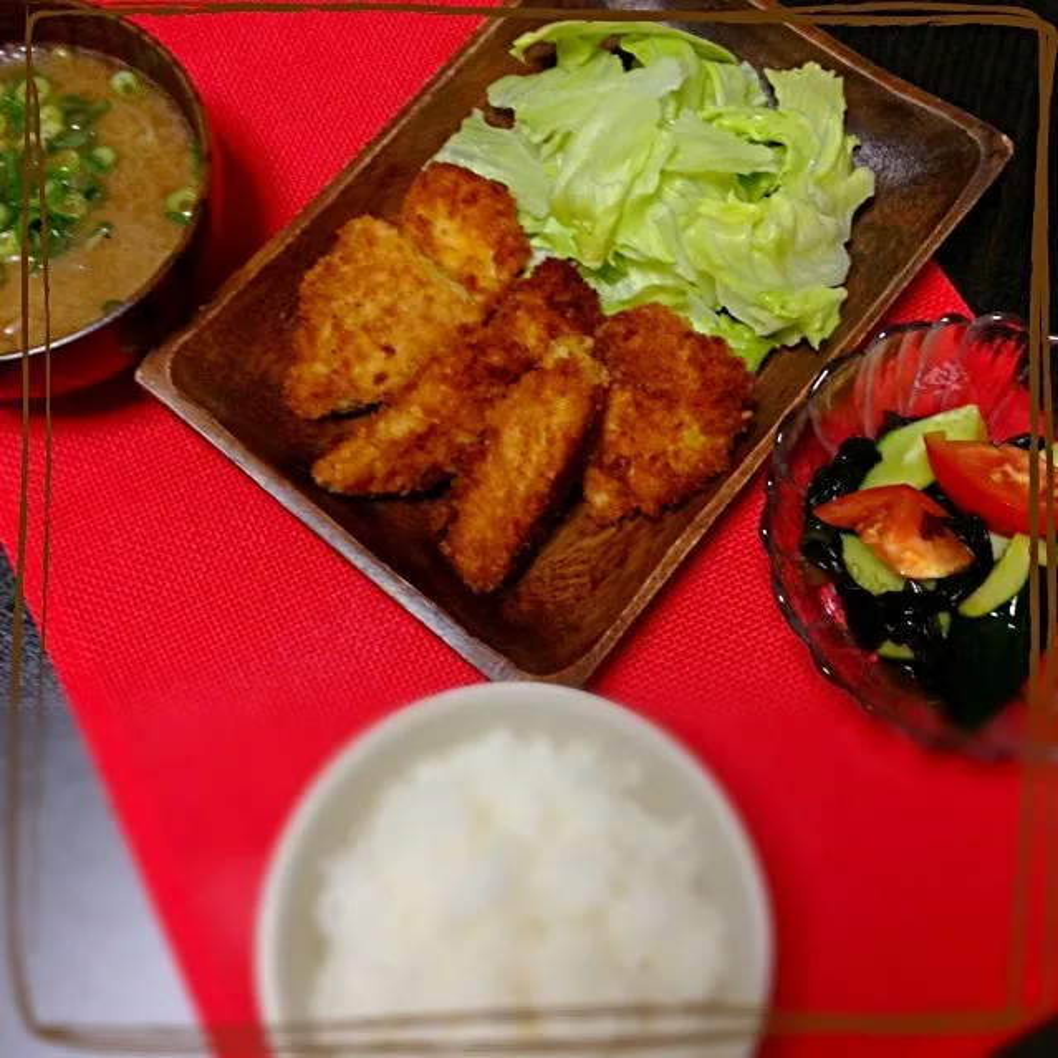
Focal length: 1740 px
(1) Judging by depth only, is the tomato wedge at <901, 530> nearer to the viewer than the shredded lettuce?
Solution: yes
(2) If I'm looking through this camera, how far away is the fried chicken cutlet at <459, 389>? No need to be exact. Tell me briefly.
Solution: Approximately 52 cm.
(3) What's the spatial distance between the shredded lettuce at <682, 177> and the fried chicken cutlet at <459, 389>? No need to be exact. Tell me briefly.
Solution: 10 cm
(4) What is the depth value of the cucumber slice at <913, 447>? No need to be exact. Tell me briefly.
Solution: 49 cm.
